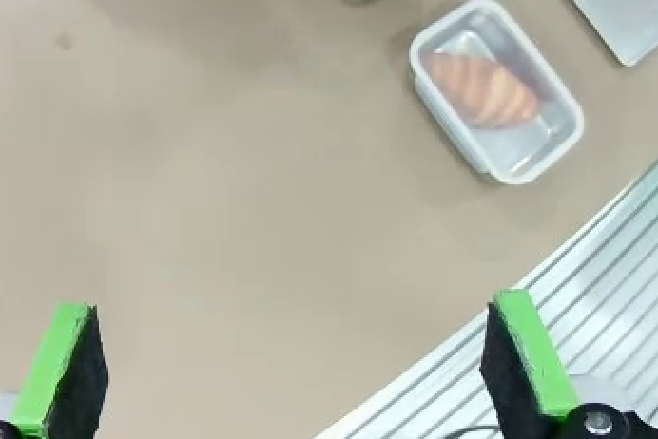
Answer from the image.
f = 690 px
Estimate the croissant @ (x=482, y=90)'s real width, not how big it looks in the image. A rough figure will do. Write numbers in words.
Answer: seven centimetres
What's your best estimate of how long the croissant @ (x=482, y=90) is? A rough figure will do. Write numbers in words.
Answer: eleven centimetres
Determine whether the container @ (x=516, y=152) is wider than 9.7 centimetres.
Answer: yes
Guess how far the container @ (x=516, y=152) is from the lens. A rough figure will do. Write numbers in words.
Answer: seventy-four centimetres
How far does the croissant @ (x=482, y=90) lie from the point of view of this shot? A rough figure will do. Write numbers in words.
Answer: seventy-one centimetres
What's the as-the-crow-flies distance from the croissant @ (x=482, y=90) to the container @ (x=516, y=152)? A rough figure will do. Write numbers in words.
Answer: nine centimetres
